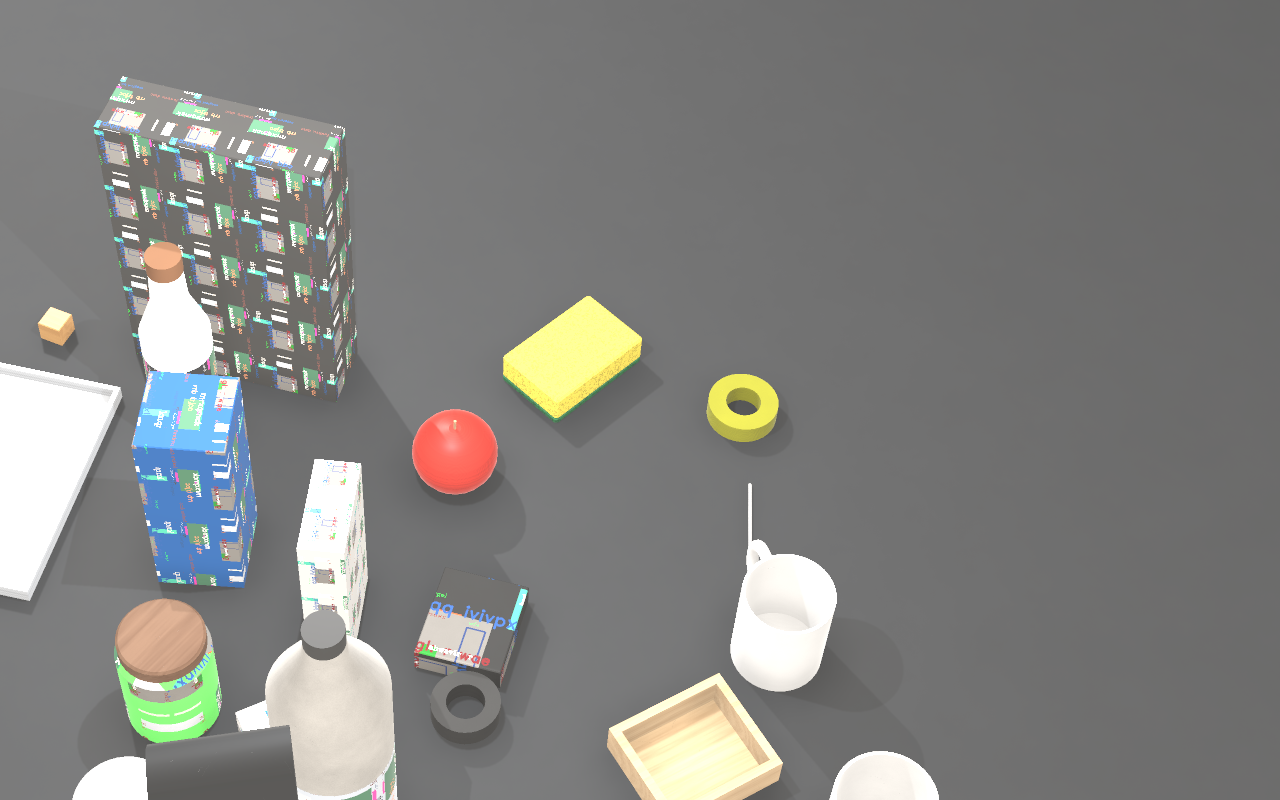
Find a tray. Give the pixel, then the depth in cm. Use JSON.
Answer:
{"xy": [695, 747], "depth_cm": 173.9}

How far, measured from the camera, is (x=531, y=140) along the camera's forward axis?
2.151 meters

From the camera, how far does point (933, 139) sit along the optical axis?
7.191 ft

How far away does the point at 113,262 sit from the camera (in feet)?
6.612

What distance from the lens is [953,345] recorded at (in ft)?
6.641

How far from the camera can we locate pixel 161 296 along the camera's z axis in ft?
5.706

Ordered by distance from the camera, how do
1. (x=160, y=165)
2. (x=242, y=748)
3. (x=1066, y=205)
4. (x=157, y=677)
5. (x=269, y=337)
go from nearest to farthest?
1. (x=242, y=748)
2. (x=157, y=677)
3. (x=160, y=165)
4. (x=269, y=337)
5. (x=1066, y=205)

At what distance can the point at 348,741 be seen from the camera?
1466 millimetres

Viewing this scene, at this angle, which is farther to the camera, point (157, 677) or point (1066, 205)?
point (1066, 205)

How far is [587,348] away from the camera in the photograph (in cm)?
194.8

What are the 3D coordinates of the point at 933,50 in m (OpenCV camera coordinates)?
(0.313, -0.373, 2.274)

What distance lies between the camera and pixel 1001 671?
71.13 inches

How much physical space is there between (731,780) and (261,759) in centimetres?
66.7

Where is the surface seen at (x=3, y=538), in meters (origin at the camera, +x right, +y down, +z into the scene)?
(-0.543, 0.118, 1.816)

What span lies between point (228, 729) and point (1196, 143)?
1165mm

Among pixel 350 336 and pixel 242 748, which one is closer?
pixel 242 748

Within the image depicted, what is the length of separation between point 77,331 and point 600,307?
18.99 inches

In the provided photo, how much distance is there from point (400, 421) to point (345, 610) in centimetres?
27.0
